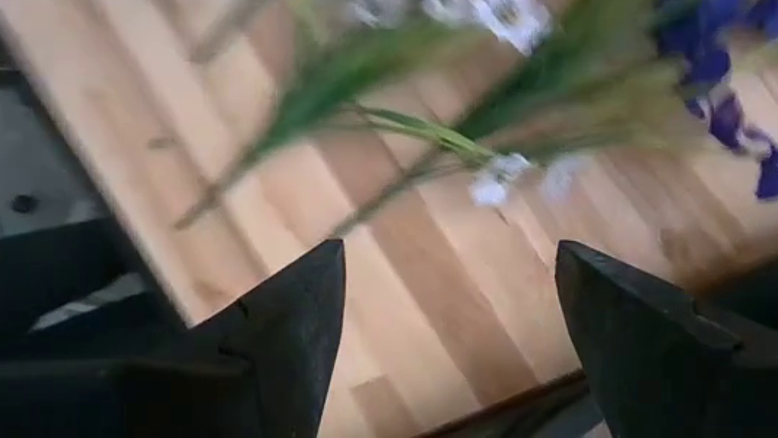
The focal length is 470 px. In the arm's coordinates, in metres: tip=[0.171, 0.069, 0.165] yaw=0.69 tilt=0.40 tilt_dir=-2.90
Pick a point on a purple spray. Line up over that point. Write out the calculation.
Purple spray: pixel (733, 13)
Going straight down, the gripper lands at: (538, 158)
Gap right in the image ≈ 0.081 m
Gap up in the image ≈ 0.070 m
Image right, in the arm's axes = (cos(yaw), sin(yaw)) = (cos(0.69), sin(0.69)) = (0.771, 0.637)
Image up, in the arm's axes = (-sin(yaw), cos(yaw)) = (-0.637, 0.771)
Move = gap right * image right + gap up * image up = 0.081 * (0.771, 0.637) + 0.070 * (-0.637, 0.771) = (0.018, 0.106) m
New position = tip + move = (0.171, 0.069) + (0.018, 0.106) = (0.189, 0.175) m
Distance to move = sqrt(0.018^2 + 0.106^2) = 0.108 m
Lined up before moving (within 0.02 m)? 0.108 >= 0.02, so no
